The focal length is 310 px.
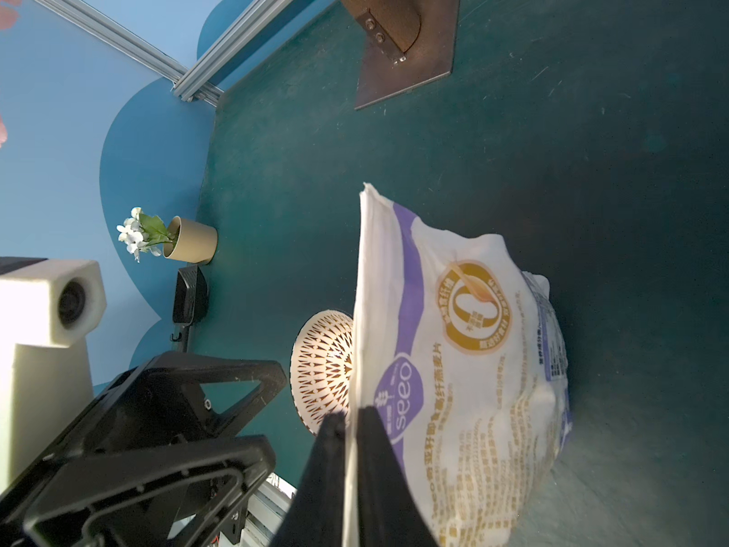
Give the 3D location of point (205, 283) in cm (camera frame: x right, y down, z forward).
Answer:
(-32.5, 1.7, 60.3)

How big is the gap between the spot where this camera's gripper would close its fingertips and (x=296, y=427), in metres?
0.337

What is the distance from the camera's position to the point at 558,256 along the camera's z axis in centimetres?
25.8

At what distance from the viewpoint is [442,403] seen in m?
0.118

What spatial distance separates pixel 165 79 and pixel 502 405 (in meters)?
0.903

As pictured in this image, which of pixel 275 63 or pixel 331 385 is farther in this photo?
pixel 275 63

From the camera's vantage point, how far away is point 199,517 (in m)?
0.137

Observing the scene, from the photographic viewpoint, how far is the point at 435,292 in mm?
128

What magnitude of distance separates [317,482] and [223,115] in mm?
847

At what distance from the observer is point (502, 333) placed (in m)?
0.142

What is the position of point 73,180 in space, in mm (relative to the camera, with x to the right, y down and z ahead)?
(-594, -176, 570)

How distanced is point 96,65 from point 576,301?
0.906 m

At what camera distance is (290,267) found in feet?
1.499

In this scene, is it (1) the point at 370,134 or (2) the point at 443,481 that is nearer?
(2) the point at 443,481

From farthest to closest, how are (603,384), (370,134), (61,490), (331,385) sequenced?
(370,134), (331,385), (603,384), (61,490)

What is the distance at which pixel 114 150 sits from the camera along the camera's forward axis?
61.6cm

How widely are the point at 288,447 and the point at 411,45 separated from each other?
49.9 centimetres

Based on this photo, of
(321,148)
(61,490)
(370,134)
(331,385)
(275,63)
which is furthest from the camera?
(275,63)

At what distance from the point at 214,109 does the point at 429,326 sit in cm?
88.1

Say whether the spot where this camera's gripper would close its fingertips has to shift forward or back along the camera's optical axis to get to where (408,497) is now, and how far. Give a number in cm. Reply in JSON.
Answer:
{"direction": "back", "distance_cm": 3.2}

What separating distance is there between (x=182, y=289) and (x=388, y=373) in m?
0.659

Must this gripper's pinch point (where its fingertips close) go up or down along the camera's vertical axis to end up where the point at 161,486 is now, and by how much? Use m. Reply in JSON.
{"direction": "down", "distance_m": 0.035}

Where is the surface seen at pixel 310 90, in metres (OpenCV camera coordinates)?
(-0.093, -0.295, 0.511)

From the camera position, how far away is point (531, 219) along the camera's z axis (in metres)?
0.275

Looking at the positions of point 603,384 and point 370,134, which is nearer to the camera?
point 603,384

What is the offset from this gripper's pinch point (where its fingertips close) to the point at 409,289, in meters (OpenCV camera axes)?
(0.024, -0.041, 0.022)

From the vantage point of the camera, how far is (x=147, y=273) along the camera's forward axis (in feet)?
2.222
